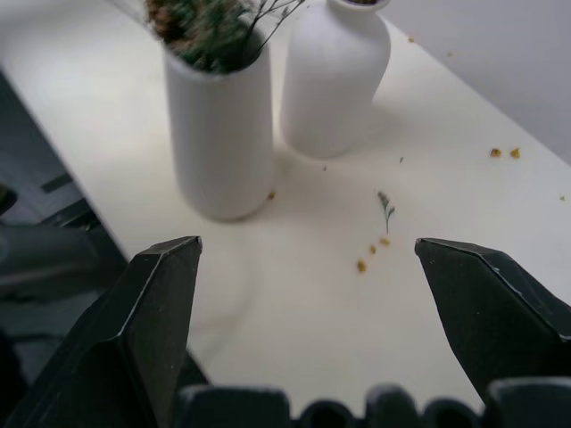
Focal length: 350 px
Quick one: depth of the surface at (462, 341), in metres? 0.080 m.
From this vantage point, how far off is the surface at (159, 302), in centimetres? 7.0 cm.
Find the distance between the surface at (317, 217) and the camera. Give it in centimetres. 30.7 cm.
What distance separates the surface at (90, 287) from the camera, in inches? 18.9 in.
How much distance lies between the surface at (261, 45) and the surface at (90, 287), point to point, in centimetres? 42.9 cm.
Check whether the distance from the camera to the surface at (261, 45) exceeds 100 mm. Yes.
